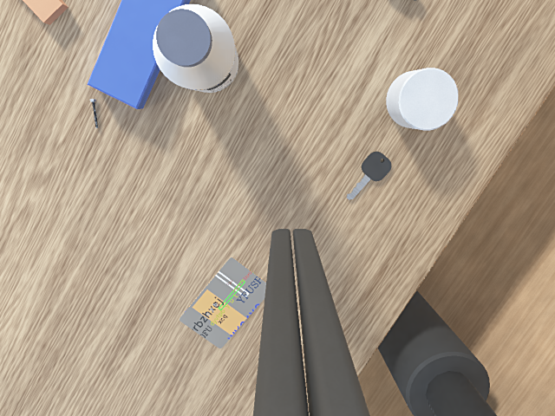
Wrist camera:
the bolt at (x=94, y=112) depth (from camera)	41.7cm
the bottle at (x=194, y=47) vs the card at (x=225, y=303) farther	the card
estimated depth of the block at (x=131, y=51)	38.7cm
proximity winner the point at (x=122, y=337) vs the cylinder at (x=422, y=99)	the cylinder at (x=422, y=99)
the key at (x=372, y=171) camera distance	44.3cm
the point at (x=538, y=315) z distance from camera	53.2cm
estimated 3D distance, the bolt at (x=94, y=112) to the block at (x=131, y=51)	6.8cm
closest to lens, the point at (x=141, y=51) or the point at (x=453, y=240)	the point at (x=141, y=51)
